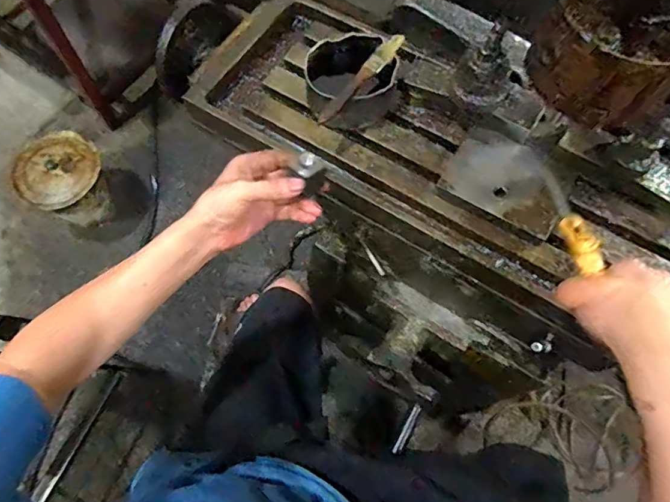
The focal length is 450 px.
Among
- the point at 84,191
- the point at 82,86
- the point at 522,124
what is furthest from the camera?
the point at 82,86

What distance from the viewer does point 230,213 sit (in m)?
0.416

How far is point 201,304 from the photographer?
1372 mm

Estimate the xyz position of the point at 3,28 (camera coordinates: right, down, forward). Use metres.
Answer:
(-1.216, -0.819, 1.563)

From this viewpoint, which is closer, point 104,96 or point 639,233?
point 639,233

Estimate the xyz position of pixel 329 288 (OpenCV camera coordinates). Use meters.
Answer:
(-0.014, 0.073, 0.886)

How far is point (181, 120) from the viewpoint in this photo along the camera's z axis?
1543 mm

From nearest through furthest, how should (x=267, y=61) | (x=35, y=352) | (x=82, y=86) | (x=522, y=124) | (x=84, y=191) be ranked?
(x=35, y=352) → (x=522, y=124) → (x=267, y=61) → (x=84, y=191) → (x=82, y=86)

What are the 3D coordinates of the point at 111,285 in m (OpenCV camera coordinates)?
(-0.202, 0.031, 0.393)

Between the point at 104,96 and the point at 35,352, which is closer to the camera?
the point at 35,352

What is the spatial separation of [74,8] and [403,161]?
1898mm

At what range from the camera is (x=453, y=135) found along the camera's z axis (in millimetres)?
584

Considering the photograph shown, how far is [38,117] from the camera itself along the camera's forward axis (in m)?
1.644

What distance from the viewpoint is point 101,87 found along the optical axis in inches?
63.41

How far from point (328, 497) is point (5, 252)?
1438mm

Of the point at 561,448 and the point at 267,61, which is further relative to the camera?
the point at 561,448

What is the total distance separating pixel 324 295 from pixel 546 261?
1.510ft

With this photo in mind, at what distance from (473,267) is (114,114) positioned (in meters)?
1.590

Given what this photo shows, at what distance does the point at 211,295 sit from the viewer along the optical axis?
1.387 meters

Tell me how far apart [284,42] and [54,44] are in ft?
4.625

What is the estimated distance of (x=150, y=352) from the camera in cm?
130.0

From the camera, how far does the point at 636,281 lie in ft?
1.268

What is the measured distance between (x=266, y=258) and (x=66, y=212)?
0.616 meters
